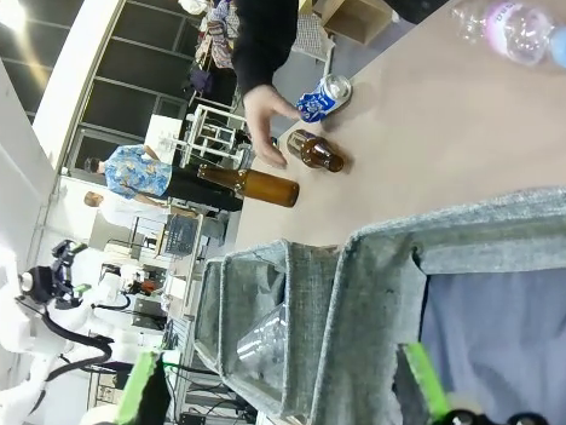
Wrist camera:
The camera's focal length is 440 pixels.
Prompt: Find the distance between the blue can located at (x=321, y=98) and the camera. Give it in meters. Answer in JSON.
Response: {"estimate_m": 0.73}

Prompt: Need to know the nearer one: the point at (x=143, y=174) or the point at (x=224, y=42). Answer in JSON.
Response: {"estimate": "point at (x=224, y=42)"}

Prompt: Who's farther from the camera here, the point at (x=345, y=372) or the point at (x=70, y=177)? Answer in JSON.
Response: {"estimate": "point at (x=70, y=177)"}

